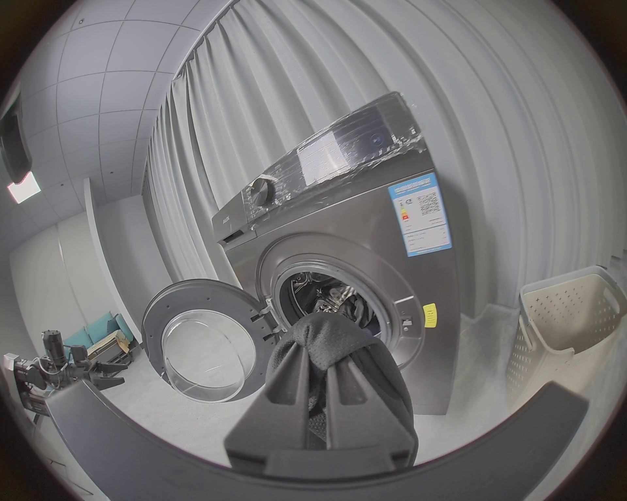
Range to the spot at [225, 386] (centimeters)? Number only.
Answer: 44.1
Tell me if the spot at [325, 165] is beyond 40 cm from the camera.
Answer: No
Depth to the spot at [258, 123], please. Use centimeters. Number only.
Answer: 80.9
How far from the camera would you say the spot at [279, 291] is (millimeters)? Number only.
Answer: 450
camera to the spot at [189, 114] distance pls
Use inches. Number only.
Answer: 42.5
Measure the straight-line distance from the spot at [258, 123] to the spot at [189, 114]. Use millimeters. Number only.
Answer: 1025
